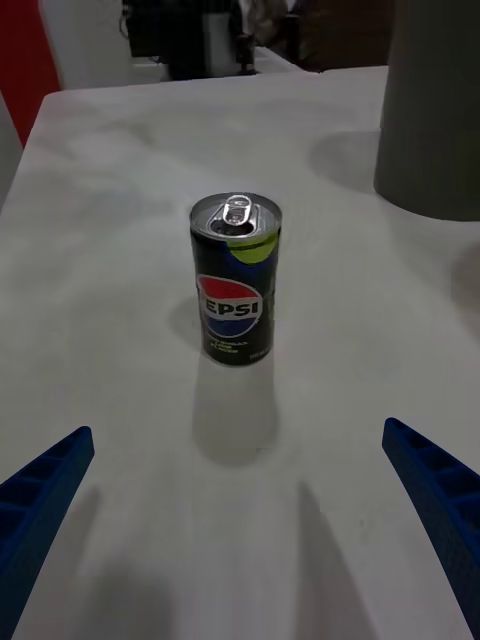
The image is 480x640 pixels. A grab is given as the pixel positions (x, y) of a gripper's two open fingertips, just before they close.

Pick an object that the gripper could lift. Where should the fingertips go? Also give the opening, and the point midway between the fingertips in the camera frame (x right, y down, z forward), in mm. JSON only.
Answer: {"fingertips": [[173, 259], [297, 259]], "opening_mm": 73, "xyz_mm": [0, -37, 231]}

